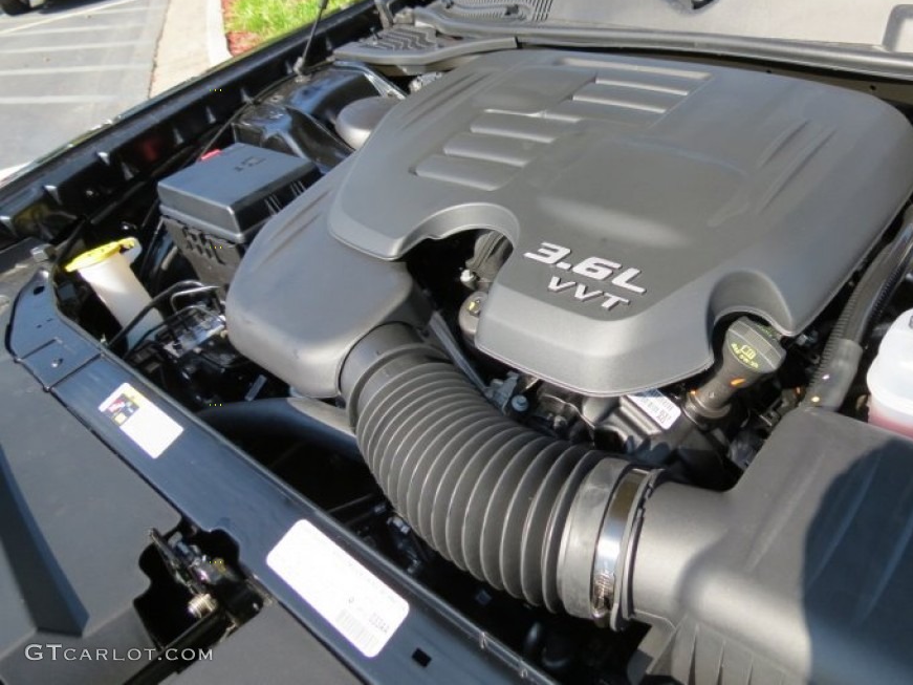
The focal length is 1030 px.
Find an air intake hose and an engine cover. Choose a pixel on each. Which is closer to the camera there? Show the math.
Air intake hose: pixel (491, 480), depth ≈ 74.7 cm
Engine cover: pixel (633, 201), depth ≈ 82.5 cm
Compare the depths: 74.7 < 82.5
Closer: air intake hose
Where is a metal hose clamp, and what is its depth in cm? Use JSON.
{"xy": [615, 544], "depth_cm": 70.5}
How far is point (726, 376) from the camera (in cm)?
77.7
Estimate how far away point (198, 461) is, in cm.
83.7
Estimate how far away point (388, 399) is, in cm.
82.8
